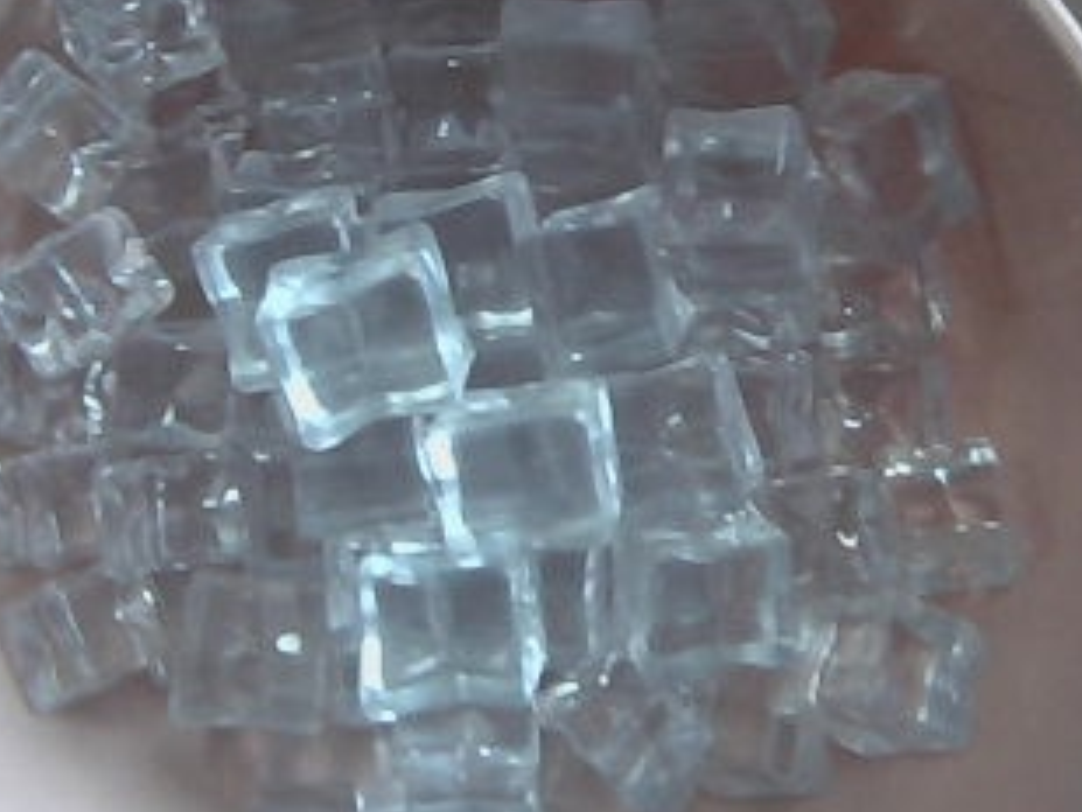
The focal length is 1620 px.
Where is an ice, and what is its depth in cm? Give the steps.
Position in the image: (744, 29)
Endpoints: (659, 38), (829, 14)
Size in pixels = sqrt((829 - 659)**2 + (38 - 14)**2) = 172 px
Real size ~ 2.6 cm
Distance = focal length * real size / size in pixels = 1620 * 2.6 / 172 = 24.5 cm
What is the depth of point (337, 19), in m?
0.246
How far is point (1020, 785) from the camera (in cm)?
22.9
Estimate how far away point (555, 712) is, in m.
0.256
